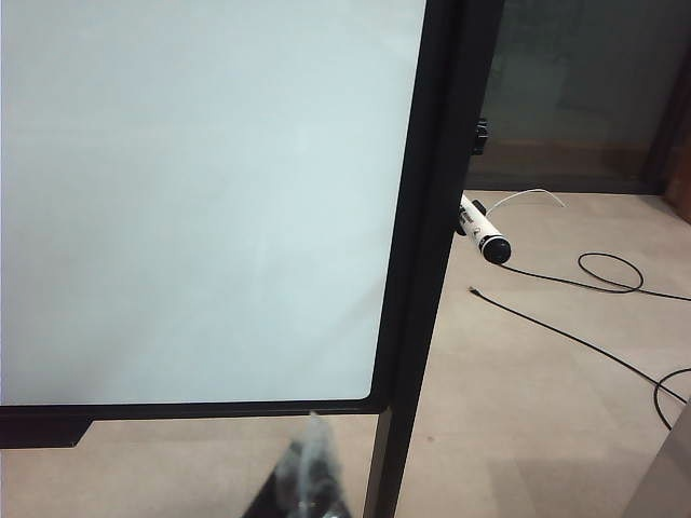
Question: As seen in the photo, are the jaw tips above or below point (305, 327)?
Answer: Below

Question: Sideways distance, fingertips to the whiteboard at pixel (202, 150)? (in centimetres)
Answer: Left 8.0 centimetres

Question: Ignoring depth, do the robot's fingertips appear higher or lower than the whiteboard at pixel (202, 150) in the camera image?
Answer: Lower

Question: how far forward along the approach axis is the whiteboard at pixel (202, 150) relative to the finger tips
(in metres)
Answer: Around 0.205 metres

